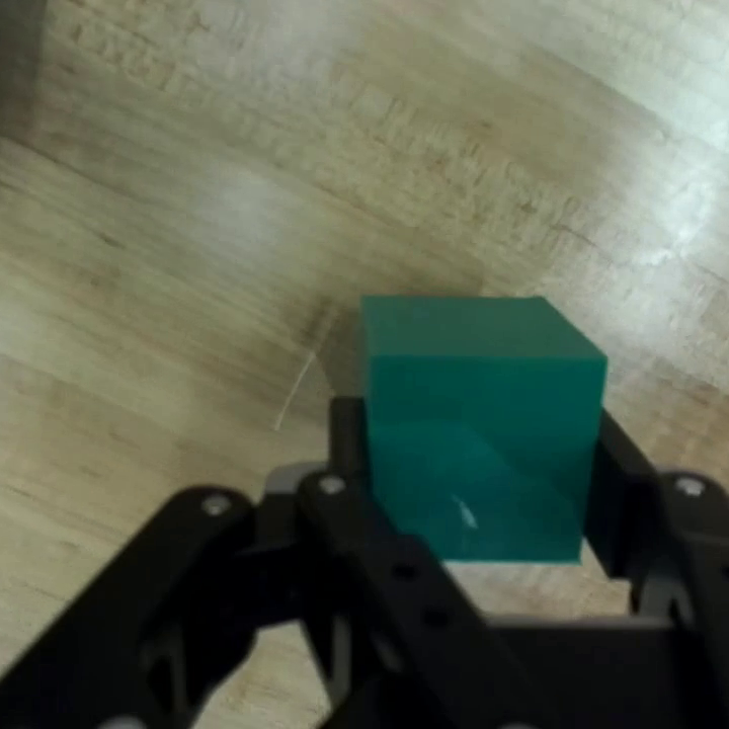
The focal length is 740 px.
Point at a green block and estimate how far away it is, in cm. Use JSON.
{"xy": [484, 334], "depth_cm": 16.0}
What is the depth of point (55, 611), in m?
0.218
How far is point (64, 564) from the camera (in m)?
0.214
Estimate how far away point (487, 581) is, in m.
0.222
